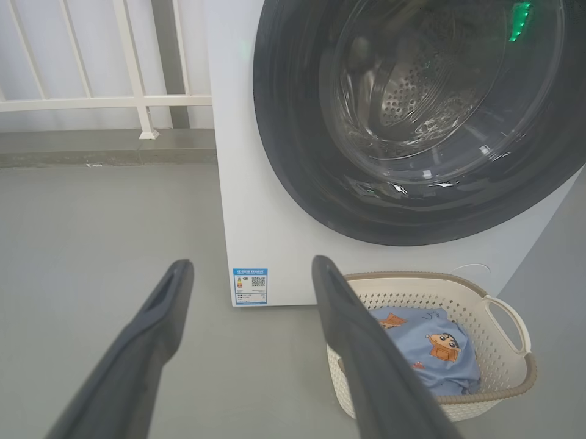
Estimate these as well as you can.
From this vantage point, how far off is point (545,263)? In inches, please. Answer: ~33.0 inches
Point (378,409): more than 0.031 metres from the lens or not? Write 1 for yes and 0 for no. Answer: 1
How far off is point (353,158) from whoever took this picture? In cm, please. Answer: ~45.6 centimetres
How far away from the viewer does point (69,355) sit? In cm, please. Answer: ~51.6 centimetres
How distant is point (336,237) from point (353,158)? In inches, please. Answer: ~5.6 inches
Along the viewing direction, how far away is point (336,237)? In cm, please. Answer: ~53.0 centimetres
